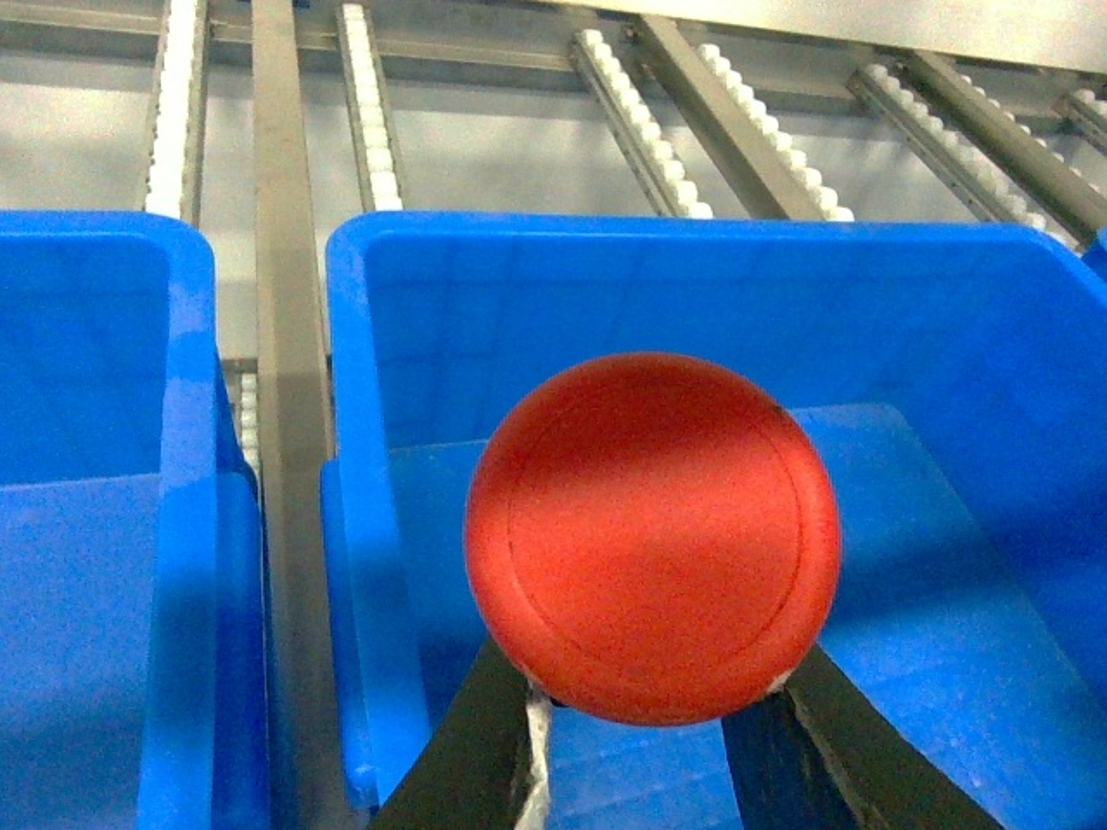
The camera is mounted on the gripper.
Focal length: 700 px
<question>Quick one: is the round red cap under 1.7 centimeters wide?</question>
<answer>no</answer>
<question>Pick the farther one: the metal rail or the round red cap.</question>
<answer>The metal rail, I'd say.</answer>
